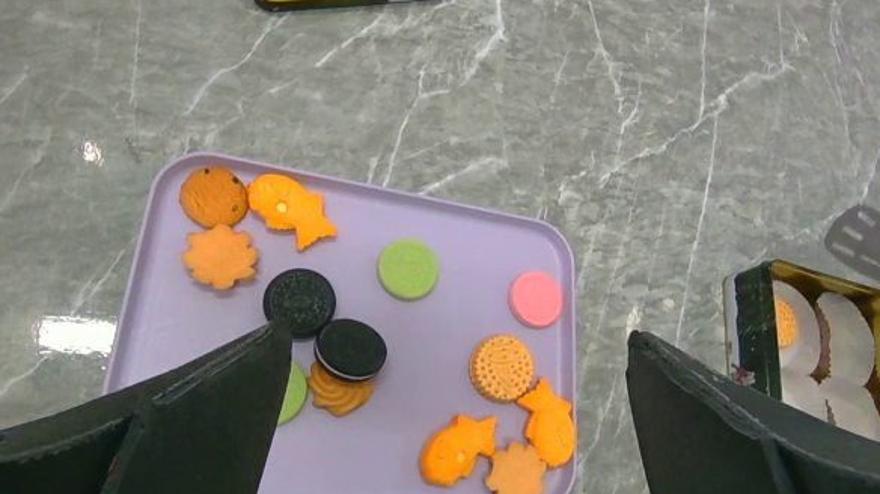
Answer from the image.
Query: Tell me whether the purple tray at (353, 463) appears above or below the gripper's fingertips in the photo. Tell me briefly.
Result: In the photo, the purple tray at (353, 463) is below the gripper's fingertips.
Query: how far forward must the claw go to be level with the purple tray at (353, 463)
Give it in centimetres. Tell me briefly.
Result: 6.2 centimeters more.
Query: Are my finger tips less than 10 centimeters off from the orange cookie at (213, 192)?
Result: No
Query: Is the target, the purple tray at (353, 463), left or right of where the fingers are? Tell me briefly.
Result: Confirmed: left.
